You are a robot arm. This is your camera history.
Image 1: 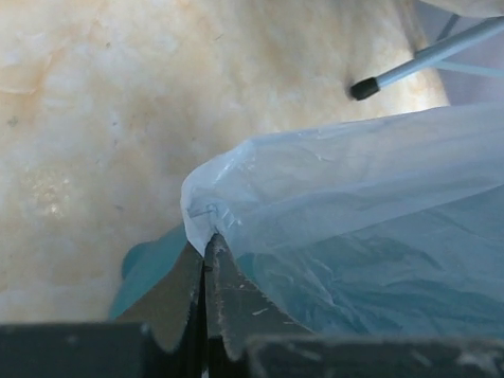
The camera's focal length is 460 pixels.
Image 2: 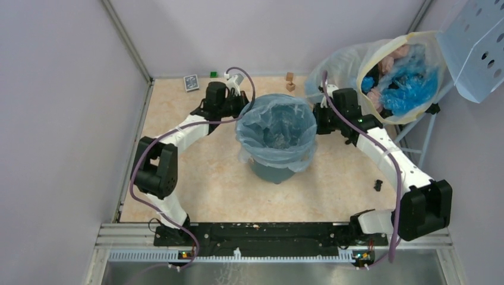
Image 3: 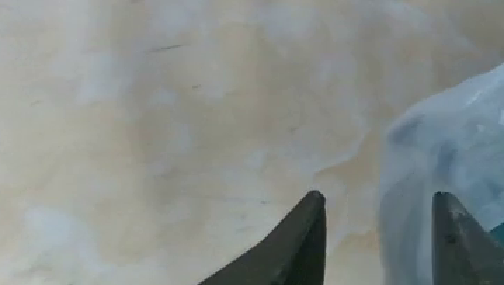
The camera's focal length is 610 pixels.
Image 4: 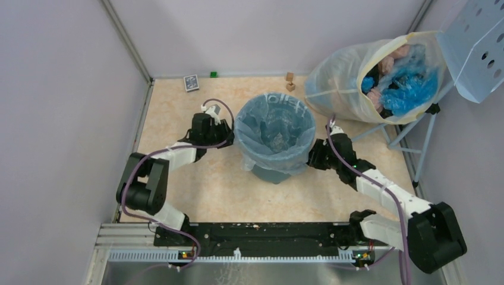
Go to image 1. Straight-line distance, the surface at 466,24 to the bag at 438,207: 19.1 inches.
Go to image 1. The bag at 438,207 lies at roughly 9.2 inches from the camera.
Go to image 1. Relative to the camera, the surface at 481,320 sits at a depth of 9.1 inches.
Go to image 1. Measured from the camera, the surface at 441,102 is 26.0 inches away.
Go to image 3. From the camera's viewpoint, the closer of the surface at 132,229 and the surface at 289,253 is the surface at 289,253.
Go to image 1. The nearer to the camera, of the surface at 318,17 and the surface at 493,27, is the surface at 318,17.
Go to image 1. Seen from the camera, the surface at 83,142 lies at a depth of 11.2 inches.
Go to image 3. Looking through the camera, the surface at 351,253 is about 8.5 inches away.
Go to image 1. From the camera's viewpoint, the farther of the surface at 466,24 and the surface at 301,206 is the surface at 466,24.
